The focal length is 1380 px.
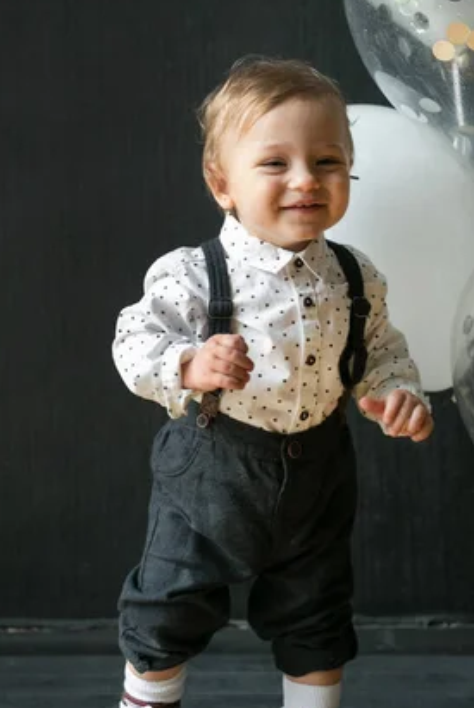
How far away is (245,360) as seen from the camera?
133 cm

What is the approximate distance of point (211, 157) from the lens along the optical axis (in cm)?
150

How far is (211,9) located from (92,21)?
171mm

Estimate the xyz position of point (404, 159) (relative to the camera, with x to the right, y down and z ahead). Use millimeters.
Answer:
(195, -227, 1605)

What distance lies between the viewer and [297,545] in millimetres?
1544

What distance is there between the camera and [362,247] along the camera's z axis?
5.31 ft

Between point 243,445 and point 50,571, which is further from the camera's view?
point 50,571

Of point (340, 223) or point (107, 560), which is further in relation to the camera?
point (107, 560)

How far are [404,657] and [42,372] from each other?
67 centimetres

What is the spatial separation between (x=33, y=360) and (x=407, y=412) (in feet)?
2.48

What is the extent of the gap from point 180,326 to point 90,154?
0.60 meters

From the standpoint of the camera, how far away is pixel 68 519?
204 centimetres

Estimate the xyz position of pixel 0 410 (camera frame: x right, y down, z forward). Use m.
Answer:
(-0.35, 0.08, 2.02)

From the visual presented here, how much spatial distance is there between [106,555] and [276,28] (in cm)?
81

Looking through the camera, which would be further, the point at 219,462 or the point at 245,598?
the point at 245,598

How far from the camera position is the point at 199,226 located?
6.51 feet

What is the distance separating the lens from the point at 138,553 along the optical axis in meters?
2.05

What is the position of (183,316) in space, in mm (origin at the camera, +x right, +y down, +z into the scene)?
(-56, -40, 1455)

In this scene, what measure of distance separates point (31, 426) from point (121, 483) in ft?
0.51

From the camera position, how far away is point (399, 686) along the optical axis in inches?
75.1

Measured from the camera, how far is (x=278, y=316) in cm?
146
